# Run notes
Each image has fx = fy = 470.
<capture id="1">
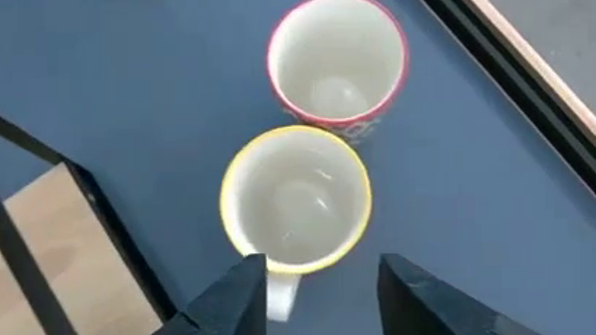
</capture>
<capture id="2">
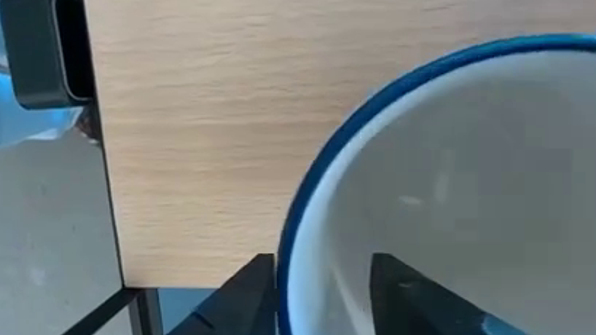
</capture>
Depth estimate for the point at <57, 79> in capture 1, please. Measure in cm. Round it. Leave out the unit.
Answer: 42
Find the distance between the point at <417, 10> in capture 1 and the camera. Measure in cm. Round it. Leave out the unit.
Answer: 41
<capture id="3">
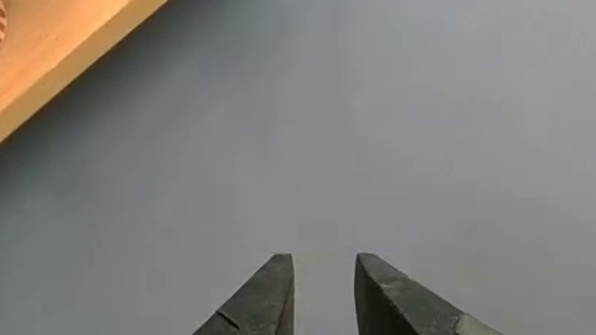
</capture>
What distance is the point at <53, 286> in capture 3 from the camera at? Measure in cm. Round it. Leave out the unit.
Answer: 20
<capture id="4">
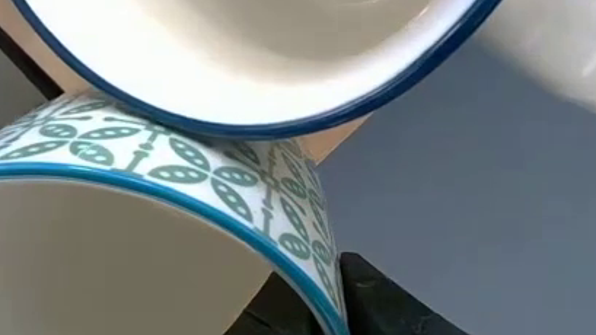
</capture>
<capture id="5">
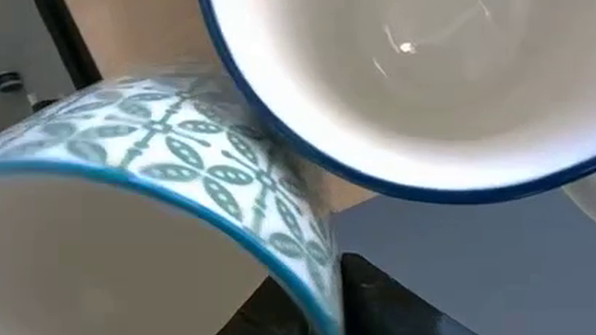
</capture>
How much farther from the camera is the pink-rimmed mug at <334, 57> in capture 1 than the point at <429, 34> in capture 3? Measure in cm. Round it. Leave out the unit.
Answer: 10
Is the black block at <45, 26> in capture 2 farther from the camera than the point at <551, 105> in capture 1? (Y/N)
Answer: N.
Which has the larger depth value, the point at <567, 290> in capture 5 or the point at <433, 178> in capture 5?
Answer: point at <567, 290> in capture 5
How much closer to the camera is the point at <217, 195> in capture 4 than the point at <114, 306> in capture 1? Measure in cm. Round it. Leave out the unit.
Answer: 25
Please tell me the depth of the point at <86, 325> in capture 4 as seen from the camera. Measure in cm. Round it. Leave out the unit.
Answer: 12
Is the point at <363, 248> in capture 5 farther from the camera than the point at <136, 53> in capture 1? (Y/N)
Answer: N.
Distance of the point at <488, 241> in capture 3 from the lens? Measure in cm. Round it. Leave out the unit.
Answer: 18
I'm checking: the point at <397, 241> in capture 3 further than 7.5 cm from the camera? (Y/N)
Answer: Y.
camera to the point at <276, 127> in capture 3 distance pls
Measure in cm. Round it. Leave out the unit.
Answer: 20
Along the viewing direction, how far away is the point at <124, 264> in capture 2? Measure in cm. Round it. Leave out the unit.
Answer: 20
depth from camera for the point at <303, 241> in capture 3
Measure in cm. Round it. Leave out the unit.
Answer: 19
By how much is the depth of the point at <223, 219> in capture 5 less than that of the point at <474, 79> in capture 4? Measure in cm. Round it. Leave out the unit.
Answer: 13
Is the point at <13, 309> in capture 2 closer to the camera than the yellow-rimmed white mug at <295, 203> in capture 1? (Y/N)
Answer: N.
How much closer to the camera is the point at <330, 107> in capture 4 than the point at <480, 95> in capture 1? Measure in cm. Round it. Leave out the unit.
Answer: 32
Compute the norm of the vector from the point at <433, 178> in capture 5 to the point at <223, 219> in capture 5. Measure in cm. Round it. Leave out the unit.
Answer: 3
